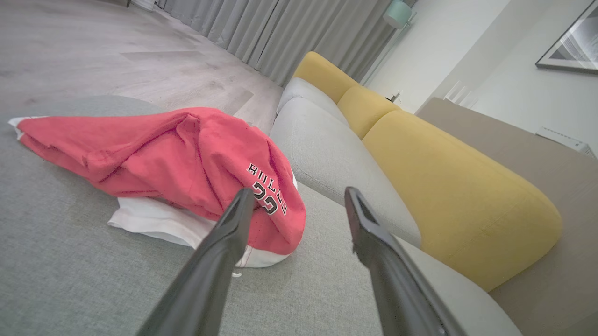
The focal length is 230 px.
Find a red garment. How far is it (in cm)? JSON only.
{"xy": [183, 155], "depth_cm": 19.8}
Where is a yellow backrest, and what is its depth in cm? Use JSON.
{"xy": [488, 220], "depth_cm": 68.3}
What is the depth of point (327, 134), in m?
0.993
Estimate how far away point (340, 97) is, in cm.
270.4
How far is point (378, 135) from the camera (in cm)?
152.2
